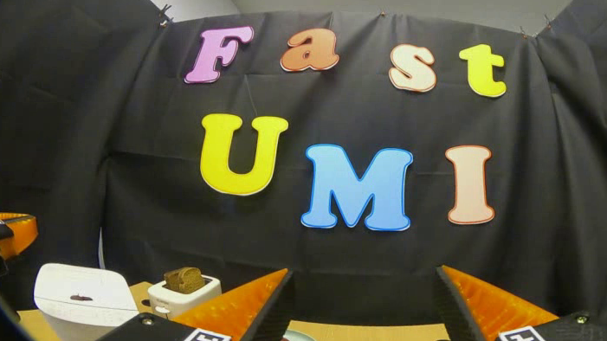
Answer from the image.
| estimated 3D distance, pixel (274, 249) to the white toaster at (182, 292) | 40 cm. |
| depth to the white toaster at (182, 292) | 57 cm. |
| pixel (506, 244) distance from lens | 72 cm. |
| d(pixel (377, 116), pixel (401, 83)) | 18 cm. |
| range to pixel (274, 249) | 91 cm. |
